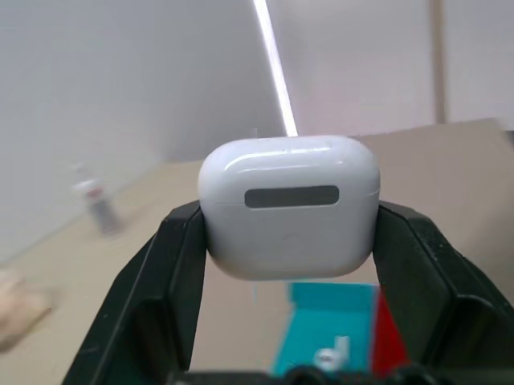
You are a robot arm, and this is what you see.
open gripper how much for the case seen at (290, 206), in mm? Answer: I'd put it at 48 millimetres.
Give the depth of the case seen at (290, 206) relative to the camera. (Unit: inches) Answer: Maybe 3.3 inches.
